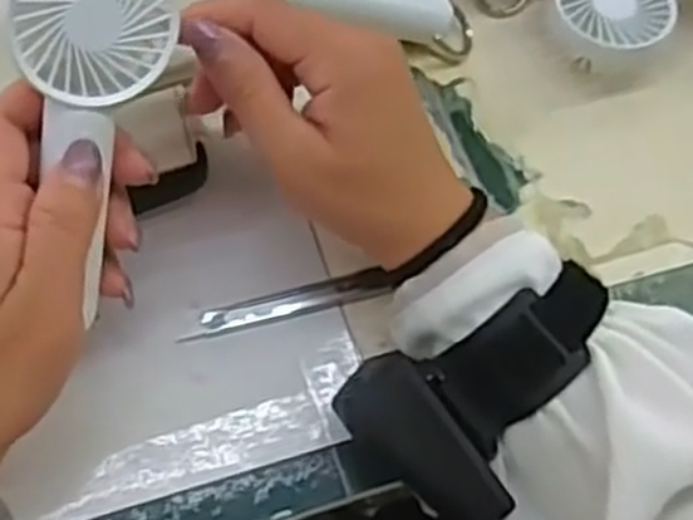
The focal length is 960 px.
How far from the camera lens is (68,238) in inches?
11.93

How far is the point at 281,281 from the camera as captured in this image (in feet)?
1.362

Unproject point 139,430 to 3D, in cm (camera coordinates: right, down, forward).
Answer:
(-8.3, 6.6, 38.0)

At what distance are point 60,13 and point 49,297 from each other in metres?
0.091

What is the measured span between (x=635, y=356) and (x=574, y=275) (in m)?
0.042

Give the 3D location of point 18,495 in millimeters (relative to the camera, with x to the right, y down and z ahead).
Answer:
(-124, 87, 356)

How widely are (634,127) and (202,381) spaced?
0.784 ft

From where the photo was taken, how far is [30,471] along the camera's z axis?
360 mm

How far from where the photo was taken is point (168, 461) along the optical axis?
0.380m

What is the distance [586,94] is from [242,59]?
0.669 feet

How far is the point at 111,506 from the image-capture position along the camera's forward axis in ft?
1.209

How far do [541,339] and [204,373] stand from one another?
0.134m

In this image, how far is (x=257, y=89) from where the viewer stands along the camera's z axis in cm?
34.2

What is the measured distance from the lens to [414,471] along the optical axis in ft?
1.216

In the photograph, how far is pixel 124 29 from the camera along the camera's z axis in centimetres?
30.4

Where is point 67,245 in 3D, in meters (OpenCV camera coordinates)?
(-0.091, -0.005, 0.302)

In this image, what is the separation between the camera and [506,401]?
14.35 inches
